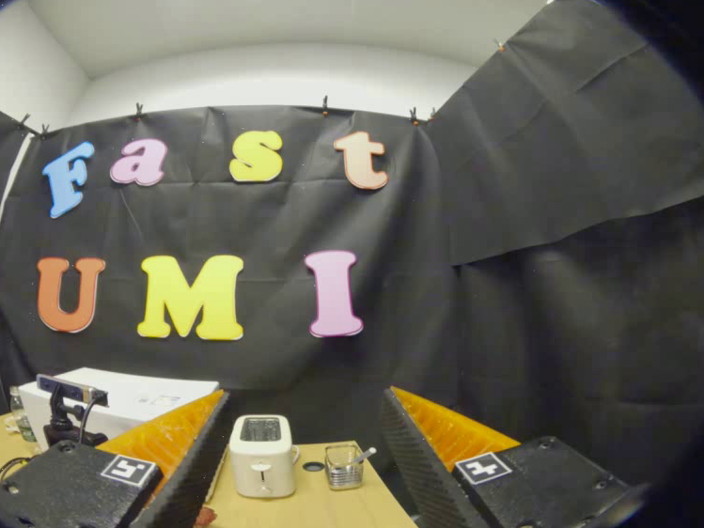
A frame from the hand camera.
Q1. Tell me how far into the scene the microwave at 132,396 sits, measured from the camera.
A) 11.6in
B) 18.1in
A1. B)

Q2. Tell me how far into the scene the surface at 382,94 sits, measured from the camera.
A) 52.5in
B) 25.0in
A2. A)

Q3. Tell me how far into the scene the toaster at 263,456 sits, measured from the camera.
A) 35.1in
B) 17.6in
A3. B)

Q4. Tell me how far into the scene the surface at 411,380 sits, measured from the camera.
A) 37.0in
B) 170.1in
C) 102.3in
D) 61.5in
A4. A)

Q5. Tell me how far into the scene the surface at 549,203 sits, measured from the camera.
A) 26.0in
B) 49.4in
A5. A)

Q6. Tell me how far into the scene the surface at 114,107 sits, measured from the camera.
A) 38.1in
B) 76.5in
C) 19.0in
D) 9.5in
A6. A)

